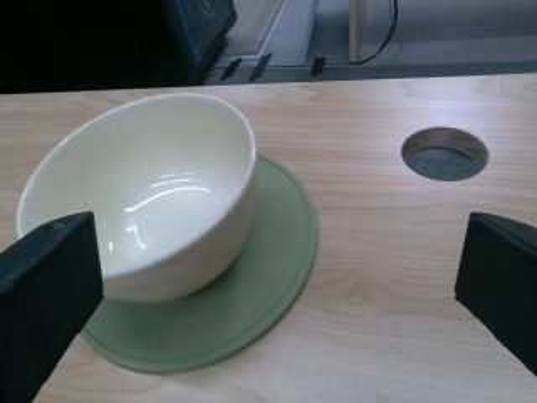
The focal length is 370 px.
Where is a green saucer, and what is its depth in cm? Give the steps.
Pixel: (173, 336)
Edge pixels: (129, 368), (309, 202)
Apparent size = sqrt((309 - 129)^2 + (368 - 202)^2) = 245 px
Real size ≈ 13.5 cm
Depth = focal length * real size / apparent size = 370 * 13.5 / 245 = 20.4 cm
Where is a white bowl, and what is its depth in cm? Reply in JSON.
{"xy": [153, 167], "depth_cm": 24.1}
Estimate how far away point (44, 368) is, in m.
0.07
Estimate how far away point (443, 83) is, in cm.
27.5
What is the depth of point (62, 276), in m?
0.07
